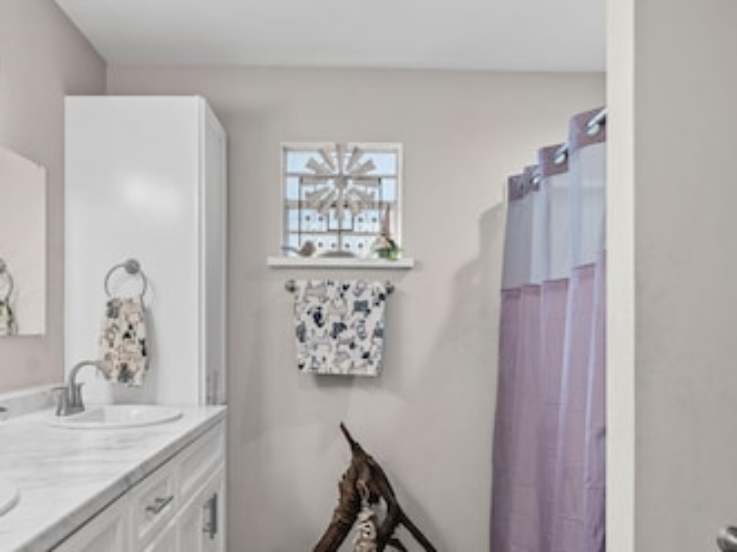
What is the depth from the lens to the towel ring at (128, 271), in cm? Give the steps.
Edges: (126, 258), (126, 300)
Physical size across the line of sight ≈ 16.8 cm
Size in the image = 300 - 258 = 42 px
Focal length ≈ 670 px
Depth = focal length · physical size / size in the image = 670 · 16.8 / 42 = 268.0 cm
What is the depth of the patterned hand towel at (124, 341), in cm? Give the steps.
Edges: (126, 296), (126, 385)
Physical size across the line of sight ≈ 34.7 cm
Size in the image = 385 - 296 = 89 px
Depth = focal length · physical size / size in the image = 670 · 34.7 / 89 = 261.2 cm
